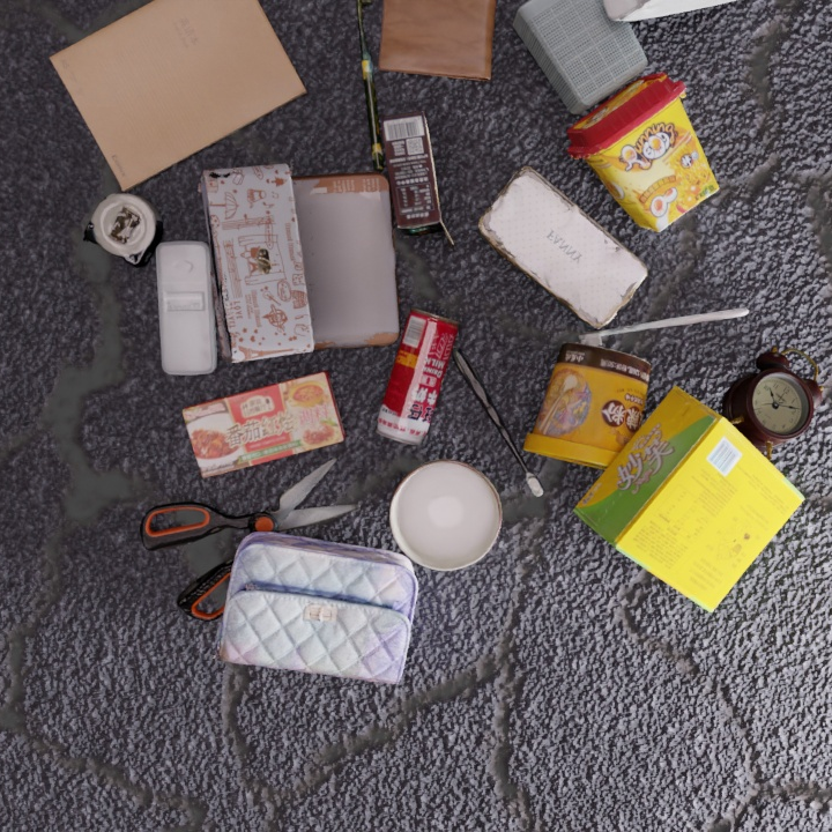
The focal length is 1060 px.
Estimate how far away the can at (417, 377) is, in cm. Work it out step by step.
Edges: (436, 315), (397, 442)
True size across the view ~ 13.5 cm
Size in pixels = sqrt((436 - 397)**2 + (442 - 315)**2) = 133 px
Depth = focal length * true size / size in pixels = 1060 * 13.5 / 133 = 107.6 cm
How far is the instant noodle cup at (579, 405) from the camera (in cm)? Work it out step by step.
Edges: (611, 349), (573, 463)
True size across the view ~ 12.1 cm
Size in pixels = sqrt((611 - 573)**2 + (463 - 349)**2) = 120 px
Depth = focal length * true size / size in pixels = 1060 * 12.1 / 120 = 106.9 cm
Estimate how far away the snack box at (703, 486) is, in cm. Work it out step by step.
Edges: (625, 446), (759, 556)
True size across the view ~ 17.0 cm
Size in pixels = sqrt((759 - 625)**2 + (556 - 446)**2) = 173 px
Depth = focal length * true size / size in pixels = 1060 * 17.0 / 173 = 104.2 cm
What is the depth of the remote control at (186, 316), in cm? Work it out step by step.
Edges: (181, 241), (191, 375)
True size across the view ~ 13.8 cm
Size in pixels = sqrt((191 - 181)**2 + (375 - 241)**2) = 134 px
Depth = focal length * true size / size in pixels = 1060 * 13.8 / 134 = 109.2 cm
